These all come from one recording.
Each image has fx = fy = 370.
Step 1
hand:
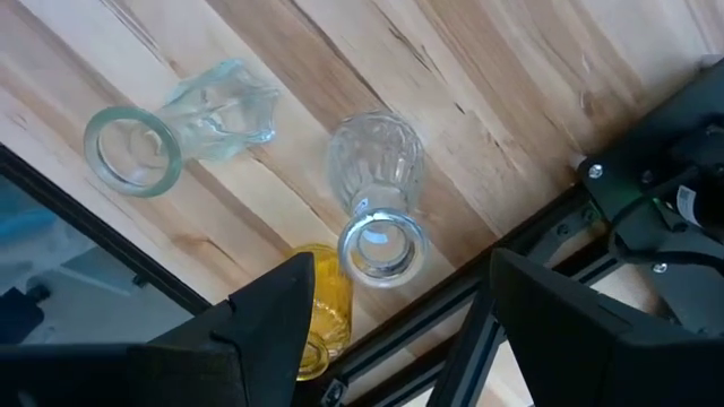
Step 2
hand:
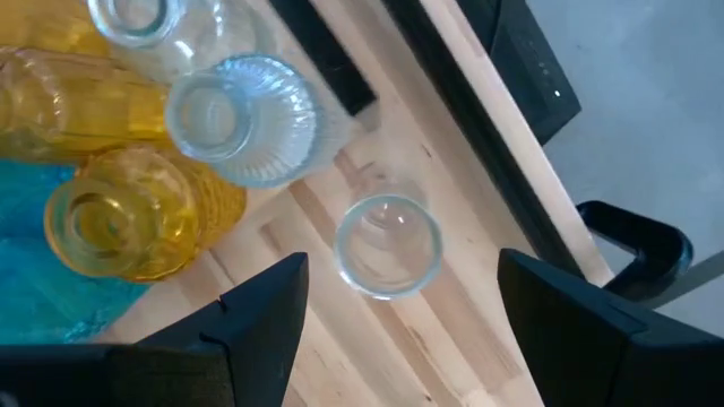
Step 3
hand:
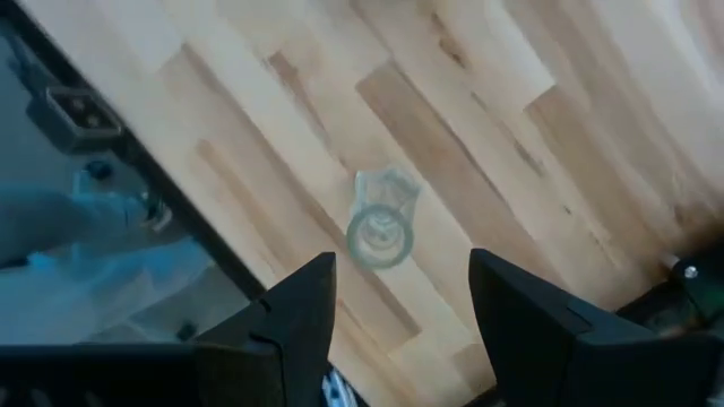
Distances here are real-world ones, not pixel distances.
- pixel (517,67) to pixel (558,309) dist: 28 cm
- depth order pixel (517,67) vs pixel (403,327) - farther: pixel (403,327)
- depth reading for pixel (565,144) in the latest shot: 31 cm
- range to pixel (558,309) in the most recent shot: 7 cm
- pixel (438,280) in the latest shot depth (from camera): 34 cm
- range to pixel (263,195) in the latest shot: 34 cm
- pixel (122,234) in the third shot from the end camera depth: 30 cm
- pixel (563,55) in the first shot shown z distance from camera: 25 cm
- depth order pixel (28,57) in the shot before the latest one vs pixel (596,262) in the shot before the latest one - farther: pixel (596,262) in the shot before the latest one
